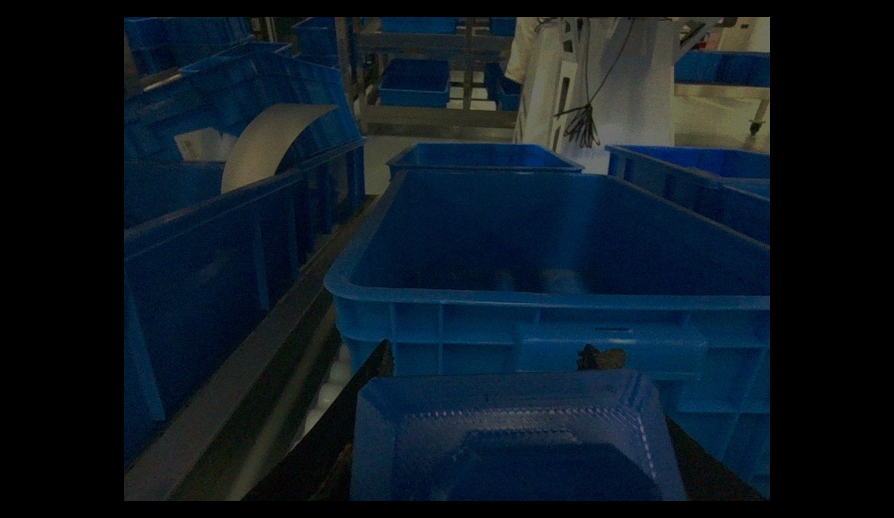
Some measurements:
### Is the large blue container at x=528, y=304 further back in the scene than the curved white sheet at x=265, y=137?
nope

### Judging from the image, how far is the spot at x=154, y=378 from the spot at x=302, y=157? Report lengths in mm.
425 mm

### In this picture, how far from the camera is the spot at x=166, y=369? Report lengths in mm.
333 mm

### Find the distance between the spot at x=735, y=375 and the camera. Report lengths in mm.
240 mm

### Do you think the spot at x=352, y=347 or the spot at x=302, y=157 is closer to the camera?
the spot at x=352, y=347

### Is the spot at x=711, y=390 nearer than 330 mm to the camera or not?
yep

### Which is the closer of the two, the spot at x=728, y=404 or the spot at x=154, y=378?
the spot at x=728, y=404

